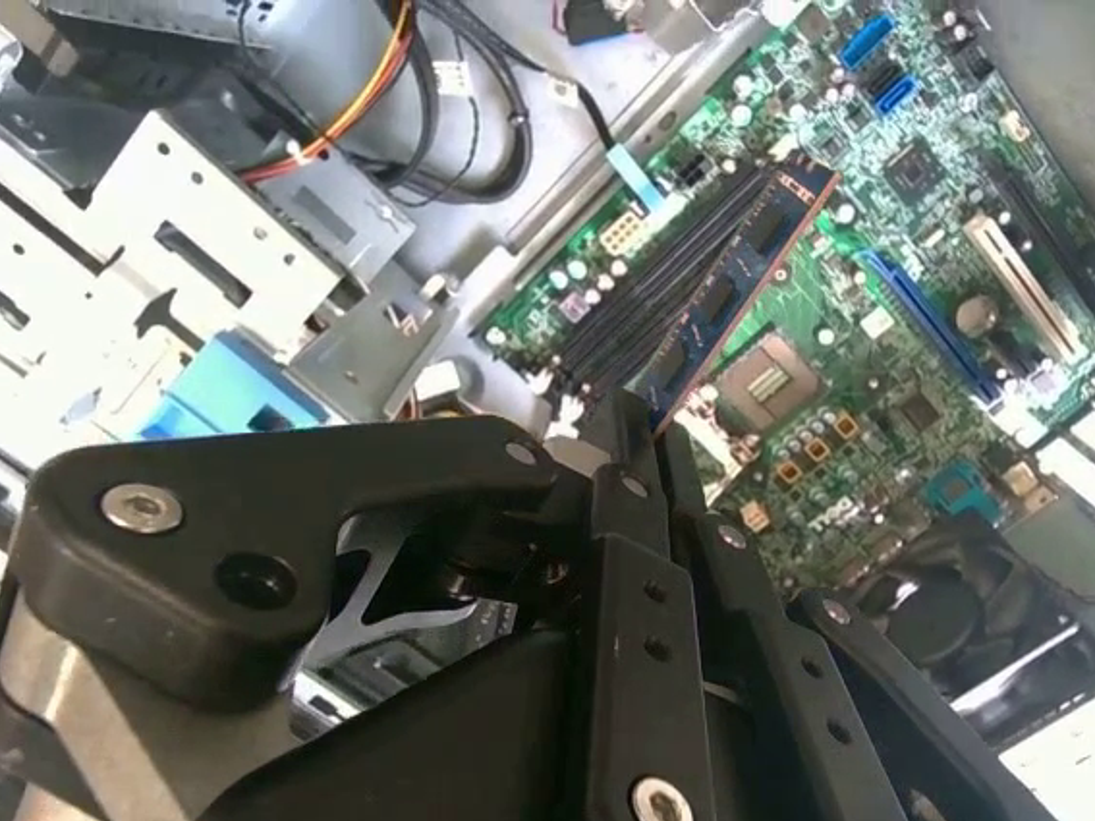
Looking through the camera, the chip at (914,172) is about 339 millimeters away.
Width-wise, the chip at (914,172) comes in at 20 millimeters.
